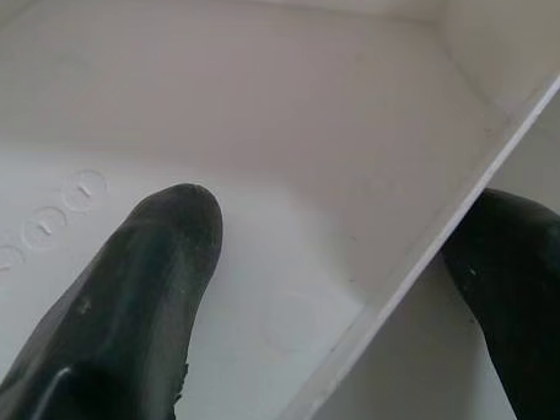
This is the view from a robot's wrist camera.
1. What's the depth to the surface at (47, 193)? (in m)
0.116 meters
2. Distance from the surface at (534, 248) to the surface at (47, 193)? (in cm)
10.2 centimeters
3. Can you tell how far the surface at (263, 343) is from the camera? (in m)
0.094 meters
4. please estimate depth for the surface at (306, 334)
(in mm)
93 millimeters
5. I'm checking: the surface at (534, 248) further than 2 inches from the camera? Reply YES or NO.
YES
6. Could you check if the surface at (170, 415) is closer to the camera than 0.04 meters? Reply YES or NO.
NO
